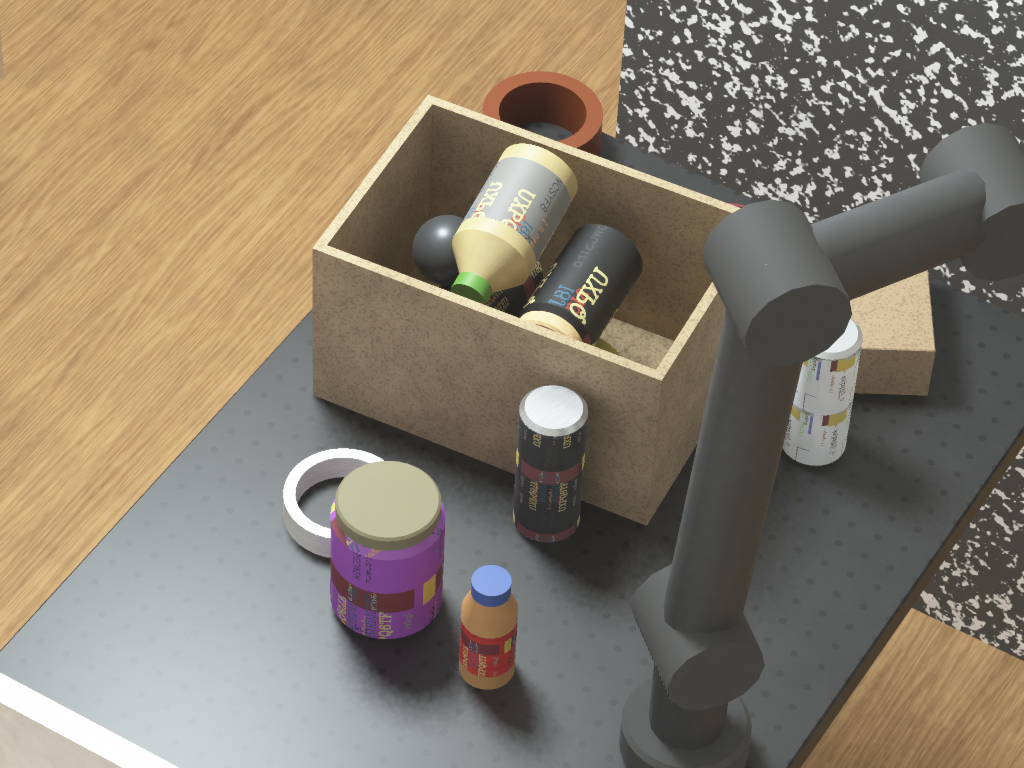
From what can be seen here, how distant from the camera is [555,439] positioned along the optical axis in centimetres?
275.4

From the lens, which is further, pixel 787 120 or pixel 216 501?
pixel 787 120

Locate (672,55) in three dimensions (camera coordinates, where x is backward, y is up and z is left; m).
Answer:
(-3.411, 0.310, -0.152)

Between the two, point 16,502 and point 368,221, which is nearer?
point 368,221

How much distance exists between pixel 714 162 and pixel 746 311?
1.165 meters

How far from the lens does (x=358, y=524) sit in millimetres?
2698

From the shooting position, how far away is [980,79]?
321.9 cm

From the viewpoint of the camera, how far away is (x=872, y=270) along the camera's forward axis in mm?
2382

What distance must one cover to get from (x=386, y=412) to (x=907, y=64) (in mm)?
648

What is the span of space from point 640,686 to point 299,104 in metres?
1.646

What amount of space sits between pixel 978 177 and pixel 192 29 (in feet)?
6.521

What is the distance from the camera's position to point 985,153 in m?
2.479

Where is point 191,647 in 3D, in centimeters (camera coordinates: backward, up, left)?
(-276.5, -20.2, 24.5)

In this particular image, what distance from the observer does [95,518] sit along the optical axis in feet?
12.415

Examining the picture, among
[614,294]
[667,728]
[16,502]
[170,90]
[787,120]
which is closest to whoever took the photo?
[667,728]

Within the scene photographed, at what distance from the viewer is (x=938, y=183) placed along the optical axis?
245.1 centimetres

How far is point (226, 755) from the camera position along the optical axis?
2697 mm
